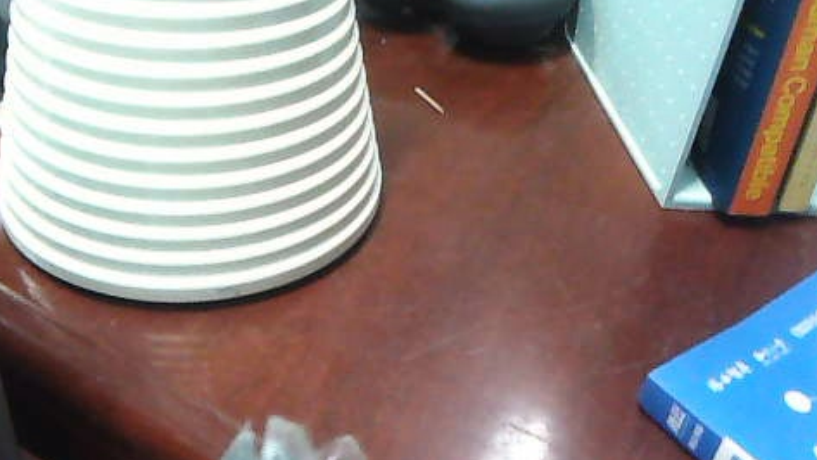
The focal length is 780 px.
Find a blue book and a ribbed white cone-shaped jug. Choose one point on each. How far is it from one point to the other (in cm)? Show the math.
Blue book: pixel (764, 402), depth ~ 25.1 cm
Ribbed white cone-shaped jug: pixel (189, 159), depth ~ 28.1 cm
Gap in the image plane ~ 20.4 cm
Depth gap = 28.1 - 25.1 = 3.0 cm
Distance = sqrt(gap in the image plane**2 + depth gap**2) = sqrt(20.4**2 + 3.0**2) = 20.6 cm
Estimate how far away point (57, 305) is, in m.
0.305
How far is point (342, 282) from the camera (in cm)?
32.0
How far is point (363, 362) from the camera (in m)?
0.284
